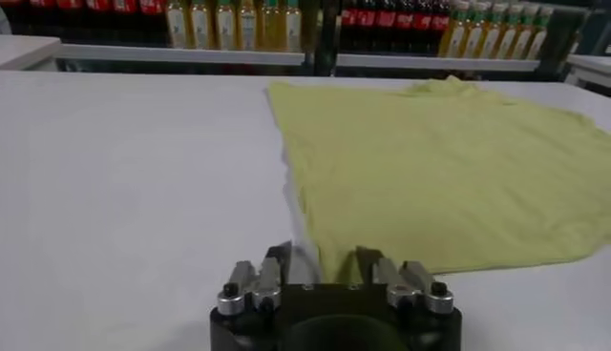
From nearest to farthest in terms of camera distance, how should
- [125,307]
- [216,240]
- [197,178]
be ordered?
[125,307] → [216,240] → [197,178]

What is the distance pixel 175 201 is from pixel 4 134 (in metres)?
0.23

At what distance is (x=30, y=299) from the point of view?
187mm

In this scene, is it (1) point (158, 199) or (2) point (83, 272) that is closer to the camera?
(2) point (83, 272)

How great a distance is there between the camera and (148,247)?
22.7 centimetres

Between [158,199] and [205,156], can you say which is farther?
[205,156]

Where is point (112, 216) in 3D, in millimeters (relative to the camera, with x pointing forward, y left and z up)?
(247, 156, -31)

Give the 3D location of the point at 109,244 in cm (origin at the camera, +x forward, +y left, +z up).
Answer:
(22.5, 14.4, -4.8)

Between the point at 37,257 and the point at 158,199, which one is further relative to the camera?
the point at 158,199

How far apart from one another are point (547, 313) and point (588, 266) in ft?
0.24

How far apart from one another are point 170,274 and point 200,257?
22 mm

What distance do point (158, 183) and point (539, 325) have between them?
312 mm

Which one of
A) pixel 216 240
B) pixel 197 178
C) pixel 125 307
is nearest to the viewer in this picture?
pixel 125 307

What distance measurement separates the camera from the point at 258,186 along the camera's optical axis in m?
0.29

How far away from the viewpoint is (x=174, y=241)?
234 mm

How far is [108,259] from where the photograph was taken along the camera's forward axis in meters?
0.21

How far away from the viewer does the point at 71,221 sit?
239mm

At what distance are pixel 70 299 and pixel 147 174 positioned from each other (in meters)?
0.13

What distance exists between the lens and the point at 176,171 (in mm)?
303

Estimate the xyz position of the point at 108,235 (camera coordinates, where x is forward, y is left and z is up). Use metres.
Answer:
(0.232, 0.149, -0.042)

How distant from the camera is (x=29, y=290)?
0.19 m

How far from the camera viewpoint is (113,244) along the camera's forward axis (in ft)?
0.74

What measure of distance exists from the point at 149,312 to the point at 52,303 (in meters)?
0.06
